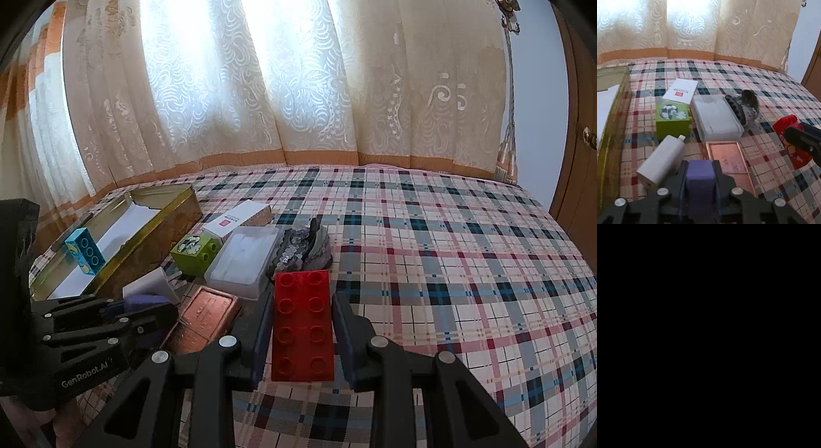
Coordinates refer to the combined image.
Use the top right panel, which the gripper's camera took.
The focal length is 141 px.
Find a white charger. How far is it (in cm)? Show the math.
Position in the image: (663, 159)
Endpoints: (652, 152), (672, 170)
Span in the image = sqrt((672 - 652)**2 + (170 - 152)**2) = 27 px
Physical span ~ 2.2 cm
Depth = focal length * physical span / span in the image = 141 * 2.2 / 27 = 11.5 cm
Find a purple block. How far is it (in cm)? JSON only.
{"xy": [700, 180], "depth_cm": 9.0}
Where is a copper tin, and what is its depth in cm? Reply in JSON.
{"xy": [731, 159], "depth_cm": 14.4}
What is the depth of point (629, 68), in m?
0.31
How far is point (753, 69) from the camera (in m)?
0.43
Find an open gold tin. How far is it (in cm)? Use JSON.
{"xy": [612, 119], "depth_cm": 11.8}
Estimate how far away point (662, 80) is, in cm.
27.8
